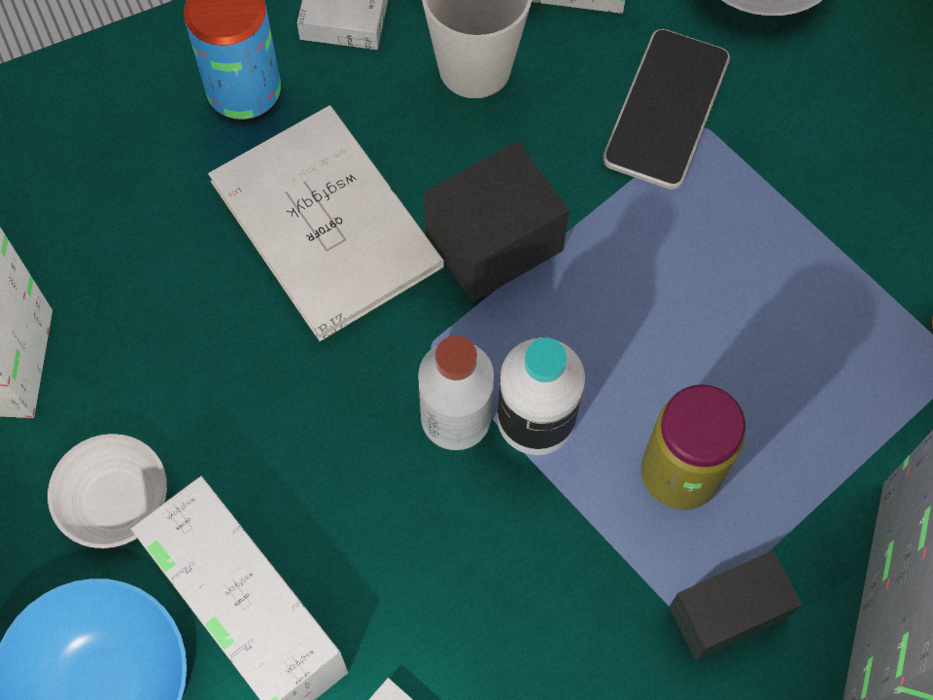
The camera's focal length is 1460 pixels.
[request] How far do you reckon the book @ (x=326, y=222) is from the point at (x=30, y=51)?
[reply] 1118 mm.
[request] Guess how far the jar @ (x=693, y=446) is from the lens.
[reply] 1043 mm.
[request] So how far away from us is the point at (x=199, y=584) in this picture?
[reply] 1036 mm.
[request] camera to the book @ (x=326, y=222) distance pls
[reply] 1226 mm.
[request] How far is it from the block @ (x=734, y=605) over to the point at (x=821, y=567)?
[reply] 101 mm.
